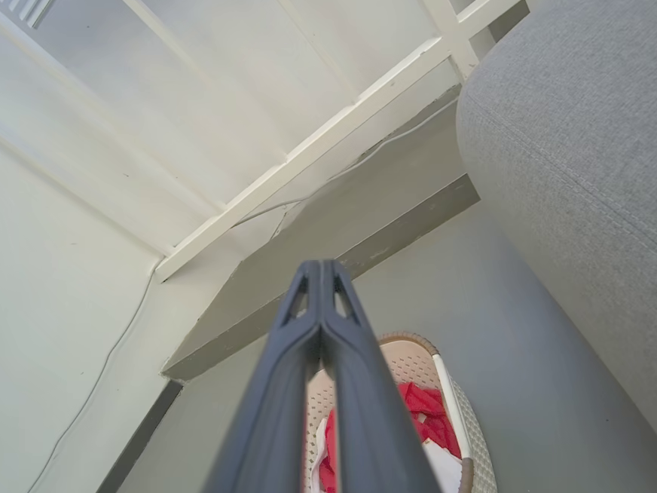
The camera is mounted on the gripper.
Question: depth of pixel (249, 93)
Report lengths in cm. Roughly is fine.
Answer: approximately 92 cm

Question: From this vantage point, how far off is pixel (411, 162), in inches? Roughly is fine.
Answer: approximately 32 in

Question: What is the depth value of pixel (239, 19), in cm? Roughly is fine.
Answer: approximately 82 cm

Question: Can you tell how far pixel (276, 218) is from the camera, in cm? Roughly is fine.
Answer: approximately 113 cm

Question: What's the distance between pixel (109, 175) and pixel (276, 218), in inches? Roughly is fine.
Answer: approximately 18 in

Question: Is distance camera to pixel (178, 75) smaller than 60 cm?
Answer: no

